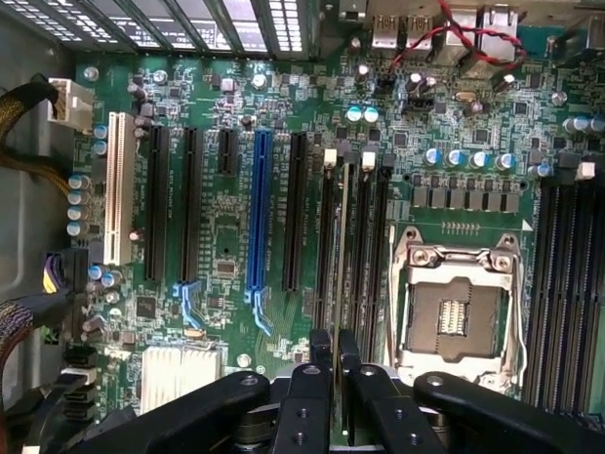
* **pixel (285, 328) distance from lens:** 228 millimetres.
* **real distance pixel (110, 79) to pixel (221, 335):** 166 millimetres.
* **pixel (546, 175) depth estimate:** 215 millimetres.
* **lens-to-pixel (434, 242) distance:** 222 millimetres.
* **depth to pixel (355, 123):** 219 millimetres.
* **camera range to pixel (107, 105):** 227 millimetres.
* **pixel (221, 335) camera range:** 230 millimetres.
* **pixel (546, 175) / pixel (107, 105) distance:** 257 millimetres.
